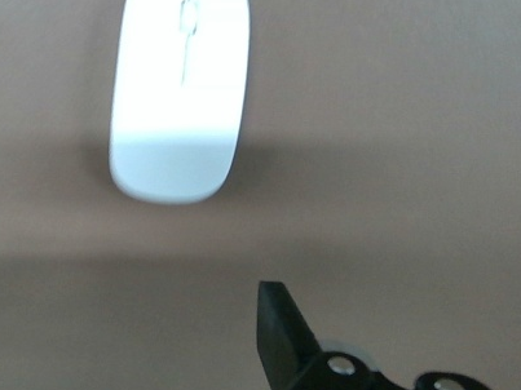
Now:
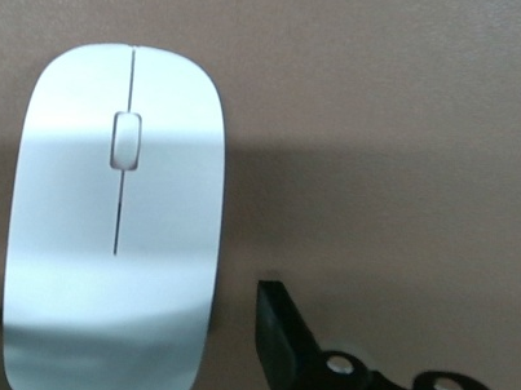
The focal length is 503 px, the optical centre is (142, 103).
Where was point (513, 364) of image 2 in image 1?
[441, 179]
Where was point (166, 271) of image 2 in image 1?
[214, 101]
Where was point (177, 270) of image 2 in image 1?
[221, 100]
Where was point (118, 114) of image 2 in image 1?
[183, 1]
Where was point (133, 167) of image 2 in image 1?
[193, 32]
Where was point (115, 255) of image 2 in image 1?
[182, 91]
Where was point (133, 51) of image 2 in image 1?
out of view
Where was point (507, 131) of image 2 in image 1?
[438, 21]
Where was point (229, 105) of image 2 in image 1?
[252, 2]
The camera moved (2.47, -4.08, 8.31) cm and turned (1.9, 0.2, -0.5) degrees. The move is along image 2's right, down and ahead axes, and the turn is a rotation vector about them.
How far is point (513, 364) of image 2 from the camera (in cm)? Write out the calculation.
In image 1: (441, 179)
Lens distortion: small
With the camera's turn undone = (441, 179) rotated by (-1.9, -0.2, 0.5) degrees = (440, 199)
Disparity in y = 199 - 364 = -165 px
Pixels from centre = 199 - 103 = 96 px
Depth = (focal length · move down - pixels from centre · move ahead) / disparity = (503 · (-4.08) - 96 · 8.31) / (-165) = (-2052.24 - 797.76) / (-165) = -2850 / (-165) = 17.3 cm
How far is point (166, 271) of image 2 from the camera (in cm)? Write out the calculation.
In image 1: (214, 101)
Lens distortion: small
With the camera's turn undone = (214, 101) rotated by (-1.9, -0.2, 0.5) degrees = (212, 118)
Disparity in y = 118 - 271 = -153 px
Pixels from centre = 118 - 103 = 15 px
Depth = (focal length · move down - pixels from centre · move ahead) / disparity = (503 · (-4.08) - 15 · 8.31) / (-153) = (-2052.24 - 124.65) / (-153) = -2176.89 / (-153) = 14.2 cm
